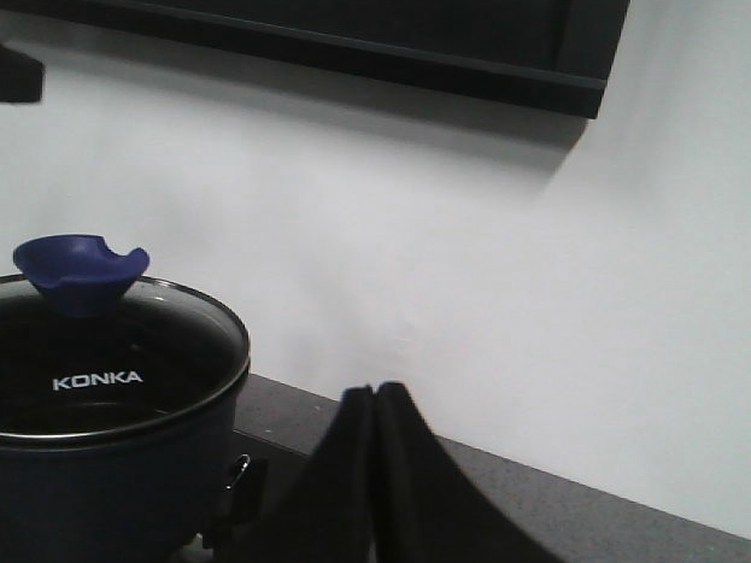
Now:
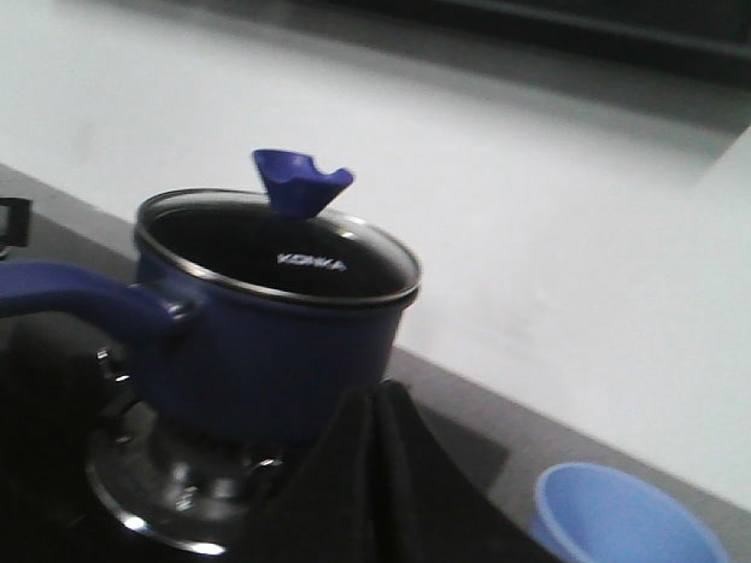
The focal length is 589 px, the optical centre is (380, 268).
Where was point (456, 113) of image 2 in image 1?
[296, 142]
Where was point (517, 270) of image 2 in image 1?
[380, 298]
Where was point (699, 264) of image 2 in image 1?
[548, 278]
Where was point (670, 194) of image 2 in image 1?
[514, 212]
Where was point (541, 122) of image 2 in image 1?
[383, 147]
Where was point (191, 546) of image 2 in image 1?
out of view
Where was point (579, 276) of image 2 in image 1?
[439, 299]
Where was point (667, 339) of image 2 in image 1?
[528, 353]
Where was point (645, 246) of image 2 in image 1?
[497, 265]
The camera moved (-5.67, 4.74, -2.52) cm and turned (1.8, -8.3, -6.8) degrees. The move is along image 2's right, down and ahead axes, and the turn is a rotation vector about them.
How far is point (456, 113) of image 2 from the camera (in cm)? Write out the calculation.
In image 1: (296, 142)
Lens distortion: small
With the camera's turn undone = (296, 142) rotated by (-1.8, 8.3, 6.8) degrees = (396, 158)
Parallax in x = 396 - 456 = -60 px
Pixels from centre = 396 - 380 = 16 px
Depth = (focal length * move right - pixels from centre * move ahead) / parallax = (589 * (-5.67) - 16 * (-2.52)) / (-60) = (-3339.63 - (-40.32)) / (-60) = -3299.31 / (-60) = 55.0 cm
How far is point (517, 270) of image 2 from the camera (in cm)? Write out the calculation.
In image 1: (380, 298)
Lens distortion: small
With the camera's turn undone = (380, 298) rotated by (-1.8, 8.3, 6.8) degrees = (461, 322)
Parallax in x = 461 - 517 = -56 px
Pixels from centre = 461 - 380 = 81 px
Depth = (focal length * move right - pixels from centre * move ahead) / parallax = (589 * (-5.67) - 81 * (-2.52)) / (-56) = (-3339.63 - (-204.12)) / (-56) = -3135.51 / (-56) = 56.0 cm
